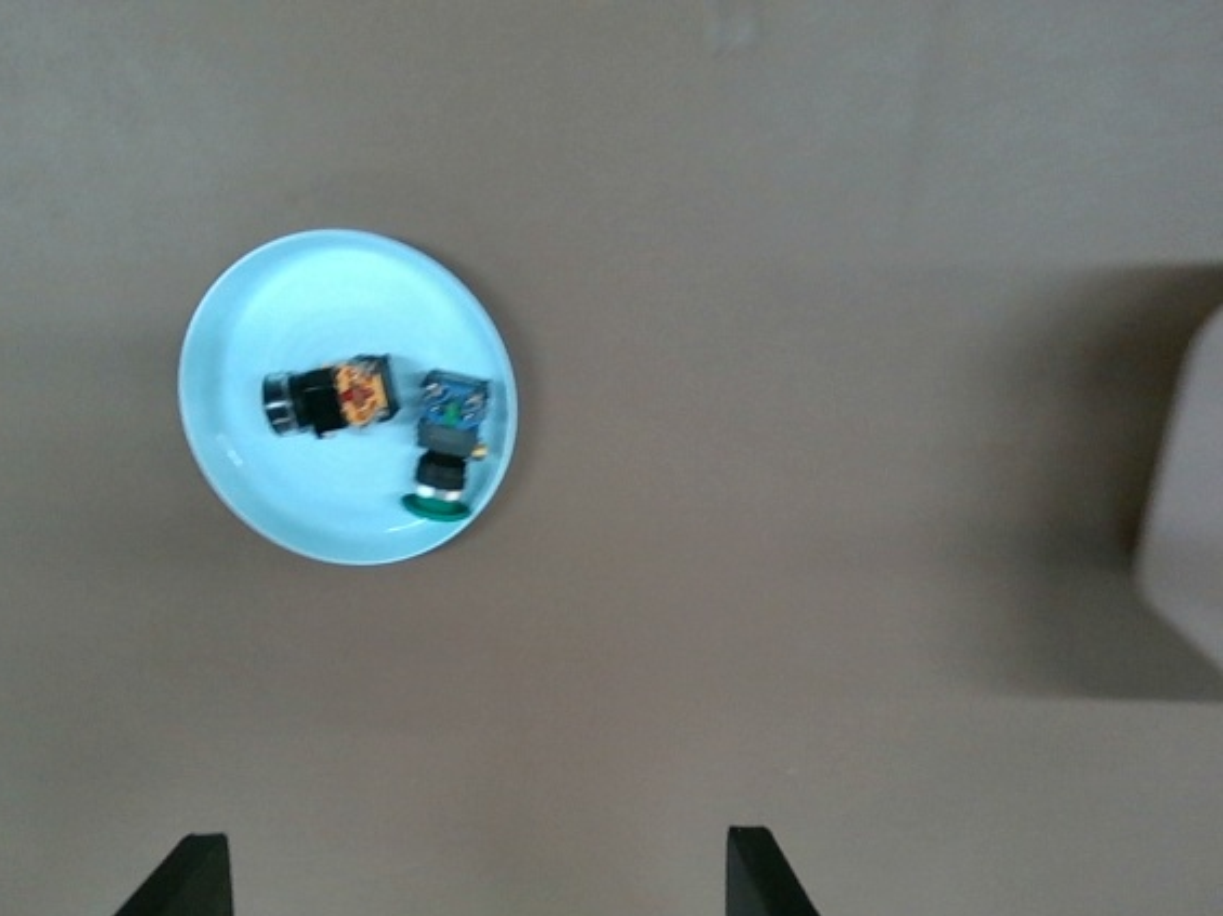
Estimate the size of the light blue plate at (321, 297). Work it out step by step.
True size ≈ 18.6 cm
Edges: (180, 397), (516, 397)
Apparent size = 516 − 180 = 336 px
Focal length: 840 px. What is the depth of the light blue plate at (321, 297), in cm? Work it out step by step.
Distance = focal length × true size / apparent size = 840 × 18.6 / 336 = 46.5 cm
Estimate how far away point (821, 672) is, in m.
0.519
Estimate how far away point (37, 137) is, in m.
0.433
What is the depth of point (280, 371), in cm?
46.8
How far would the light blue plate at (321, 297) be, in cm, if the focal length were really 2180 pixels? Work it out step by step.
Distance = focal length × true size / apparent size = 2180 × 18.6 / 336 = 120.7 cm
